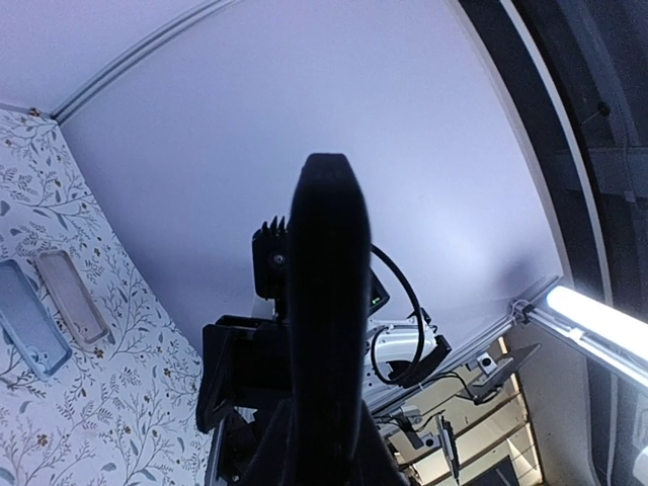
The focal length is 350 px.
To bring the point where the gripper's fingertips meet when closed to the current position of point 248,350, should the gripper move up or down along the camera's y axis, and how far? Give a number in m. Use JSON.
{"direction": "down", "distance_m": 0.032}

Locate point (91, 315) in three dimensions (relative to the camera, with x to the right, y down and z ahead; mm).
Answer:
(-343, 115, 431)

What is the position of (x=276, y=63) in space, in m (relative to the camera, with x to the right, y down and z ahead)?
(-0.093, -0.369, 0.662)

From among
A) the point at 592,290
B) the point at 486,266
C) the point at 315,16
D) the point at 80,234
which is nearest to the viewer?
the point at 80,234

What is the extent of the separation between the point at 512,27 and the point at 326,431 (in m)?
2.66

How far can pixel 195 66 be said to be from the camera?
63.9 cm

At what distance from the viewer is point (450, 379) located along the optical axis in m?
0.82

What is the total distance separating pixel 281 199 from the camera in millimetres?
715

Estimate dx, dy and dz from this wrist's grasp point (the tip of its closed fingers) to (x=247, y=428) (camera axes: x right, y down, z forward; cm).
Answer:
(-14.0, 31.0, 48.5)

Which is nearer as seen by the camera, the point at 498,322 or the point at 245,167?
the point at 245,167

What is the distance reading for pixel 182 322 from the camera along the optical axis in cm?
72.7

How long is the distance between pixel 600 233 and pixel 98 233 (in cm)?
264.2

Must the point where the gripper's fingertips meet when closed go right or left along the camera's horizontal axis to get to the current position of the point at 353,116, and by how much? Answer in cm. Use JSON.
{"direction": "right", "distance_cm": 7.0}

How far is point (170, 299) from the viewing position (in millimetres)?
714

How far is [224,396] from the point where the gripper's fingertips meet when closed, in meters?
0.14

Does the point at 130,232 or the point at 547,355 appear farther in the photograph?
the point at 547,355

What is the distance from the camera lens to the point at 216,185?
0.69m

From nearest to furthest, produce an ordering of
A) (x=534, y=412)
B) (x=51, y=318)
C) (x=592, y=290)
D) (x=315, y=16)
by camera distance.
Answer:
(x=51, y=318), (x=315, y=16), (x=592, y=290), (x=534, y=412)

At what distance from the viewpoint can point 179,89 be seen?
644mm

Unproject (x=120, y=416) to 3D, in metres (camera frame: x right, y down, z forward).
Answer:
(-0.269, 0.240, 0.369)

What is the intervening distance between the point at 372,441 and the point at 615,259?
2.81 meters

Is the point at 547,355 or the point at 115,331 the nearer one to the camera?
the point at 115,331

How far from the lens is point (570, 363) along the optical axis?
3.02m

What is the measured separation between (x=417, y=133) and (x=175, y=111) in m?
0.53

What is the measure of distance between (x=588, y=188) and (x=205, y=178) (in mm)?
2241

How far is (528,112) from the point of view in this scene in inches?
85.44

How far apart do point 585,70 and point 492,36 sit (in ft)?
2.40
